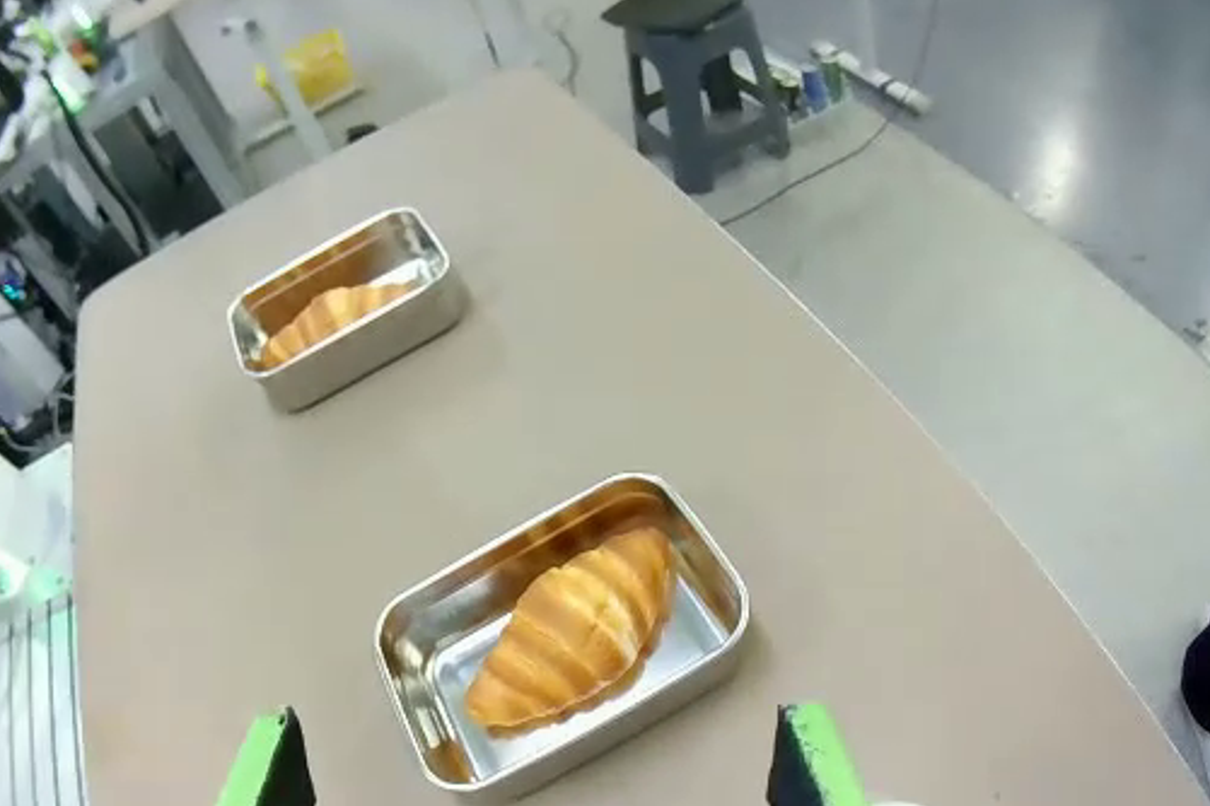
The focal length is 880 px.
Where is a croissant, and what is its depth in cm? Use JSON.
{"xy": [571, 628], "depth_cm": 45.3}
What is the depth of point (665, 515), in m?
0.482
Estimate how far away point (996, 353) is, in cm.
154.7
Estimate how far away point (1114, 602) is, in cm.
116.5
